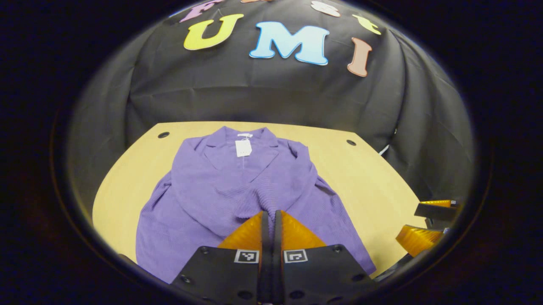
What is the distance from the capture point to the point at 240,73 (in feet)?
1.835

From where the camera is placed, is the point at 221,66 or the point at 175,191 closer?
the point at 175,191

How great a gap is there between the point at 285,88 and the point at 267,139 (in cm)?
33.2

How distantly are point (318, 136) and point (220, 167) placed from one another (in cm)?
48.4

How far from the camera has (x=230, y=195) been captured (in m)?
0.273

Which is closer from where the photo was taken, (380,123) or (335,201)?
(335,201)

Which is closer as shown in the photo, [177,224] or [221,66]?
[177,224]

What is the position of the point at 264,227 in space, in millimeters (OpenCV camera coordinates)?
(-6, 69, 100)

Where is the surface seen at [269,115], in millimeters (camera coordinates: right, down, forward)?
(-7, -243, 696)

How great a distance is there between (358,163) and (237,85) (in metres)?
0.698

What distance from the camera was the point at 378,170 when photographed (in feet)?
1.424

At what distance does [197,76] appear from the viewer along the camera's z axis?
1.783 ft

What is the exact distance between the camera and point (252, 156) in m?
0.428

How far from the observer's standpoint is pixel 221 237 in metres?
0.187

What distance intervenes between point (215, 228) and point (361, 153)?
0.656m

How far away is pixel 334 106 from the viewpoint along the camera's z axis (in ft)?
2.140

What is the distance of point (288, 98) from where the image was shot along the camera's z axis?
634 mm

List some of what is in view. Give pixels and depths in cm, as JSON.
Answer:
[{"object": "white tag", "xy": [243, 148], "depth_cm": 46.2}, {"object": "purple knit garment", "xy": [203, 203], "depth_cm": 24.5}, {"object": "wooden table", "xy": [365, 178], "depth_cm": 39.3}]
